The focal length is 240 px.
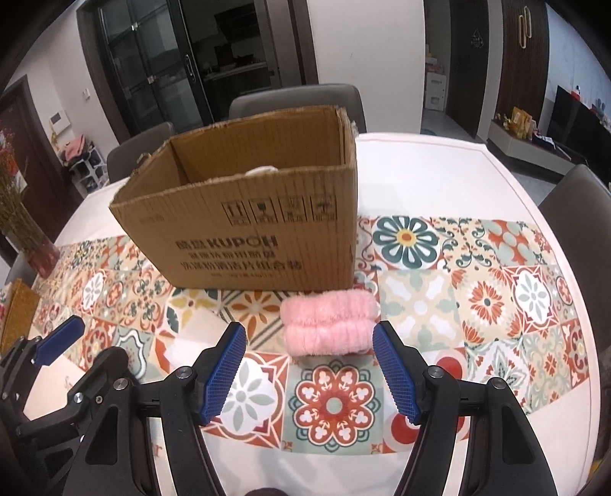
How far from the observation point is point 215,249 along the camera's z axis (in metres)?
0.20

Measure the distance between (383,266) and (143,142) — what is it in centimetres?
81.0

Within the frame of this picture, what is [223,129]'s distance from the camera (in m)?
0.24

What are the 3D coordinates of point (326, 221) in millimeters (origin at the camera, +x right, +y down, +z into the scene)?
(12, -29, 166)

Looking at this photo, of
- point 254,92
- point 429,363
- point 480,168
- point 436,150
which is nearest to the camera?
point 429,363

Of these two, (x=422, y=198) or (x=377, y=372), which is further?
(x=422, y=198)

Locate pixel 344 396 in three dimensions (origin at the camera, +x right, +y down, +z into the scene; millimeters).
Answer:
(32, 122, 188)

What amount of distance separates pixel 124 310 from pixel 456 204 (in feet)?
1.79

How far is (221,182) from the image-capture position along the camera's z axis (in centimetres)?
14.1

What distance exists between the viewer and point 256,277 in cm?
23.8

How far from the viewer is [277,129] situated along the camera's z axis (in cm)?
24.1

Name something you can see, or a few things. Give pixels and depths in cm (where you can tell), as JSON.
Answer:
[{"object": "band", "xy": [328, 322]}, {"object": "box", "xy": [244, 237], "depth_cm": 18.5}, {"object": "towel", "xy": [195, 336], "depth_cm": 23.7}]

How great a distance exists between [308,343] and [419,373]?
0.12 metres

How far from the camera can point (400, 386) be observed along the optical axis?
3.12 inches

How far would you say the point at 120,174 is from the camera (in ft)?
2.01

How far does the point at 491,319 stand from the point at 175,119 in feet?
6.30

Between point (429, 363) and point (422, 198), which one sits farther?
point (422, 198)

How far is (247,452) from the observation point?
16.2 cm
